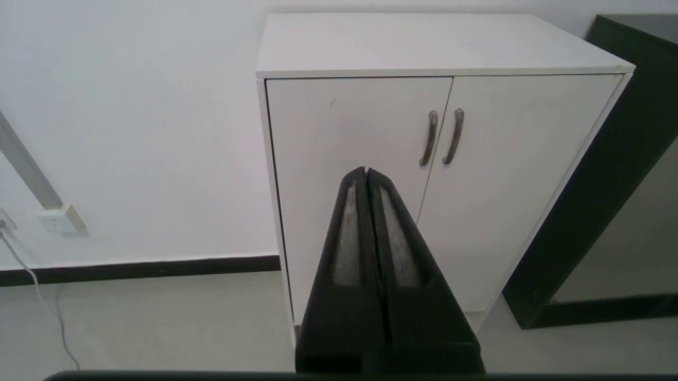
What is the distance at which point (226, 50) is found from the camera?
0.708m

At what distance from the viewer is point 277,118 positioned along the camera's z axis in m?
0.481

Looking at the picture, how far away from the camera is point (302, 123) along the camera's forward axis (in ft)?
1.613

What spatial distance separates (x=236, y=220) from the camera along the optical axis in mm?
1020

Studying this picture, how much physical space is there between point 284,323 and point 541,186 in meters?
0.784

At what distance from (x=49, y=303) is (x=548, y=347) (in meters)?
1.533

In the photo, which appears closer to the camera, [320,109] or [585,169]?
[320,109]

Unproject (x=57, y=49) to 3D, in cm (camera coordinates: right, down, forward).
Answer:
(-54.6, -28.7, 68.0)

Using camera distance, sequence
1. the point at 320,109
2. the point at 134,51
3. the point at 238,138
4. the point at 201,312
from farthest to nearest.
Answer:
the point at 201,312
the point at 238,138
the point at 134,51
the point at 320,109

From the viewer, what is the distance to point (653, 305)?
1097mm

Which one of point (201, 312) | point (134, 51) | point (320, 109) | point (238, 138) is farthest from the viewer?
point (201, 312)

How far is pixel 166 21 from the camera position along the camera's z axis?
0.668 meters

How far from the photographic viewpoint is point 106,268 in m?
1.089

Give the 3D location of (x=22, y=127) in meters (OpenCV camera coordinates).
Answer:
(-0.701, -0.152, 0.777)

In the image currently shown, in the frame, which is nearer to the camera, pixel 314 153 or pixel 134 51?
pixel 314 153

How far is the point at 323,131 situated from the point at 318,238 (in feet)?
0.759

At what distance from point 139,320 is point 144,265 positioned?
164 mm

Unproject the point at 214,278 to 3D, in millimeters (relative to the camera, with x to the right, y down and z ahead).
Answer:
(-402, 275, 1145)

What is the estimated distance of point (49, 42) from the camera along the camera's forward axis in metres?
0.672

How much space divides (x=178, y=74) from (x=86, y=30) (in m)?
0.172

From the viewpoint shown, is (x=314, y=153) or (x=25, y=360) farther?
(x=25, y=360)

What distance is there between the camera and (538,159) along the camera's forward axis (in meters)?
0.600

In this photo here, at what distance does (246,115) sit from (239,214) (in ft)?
1.048
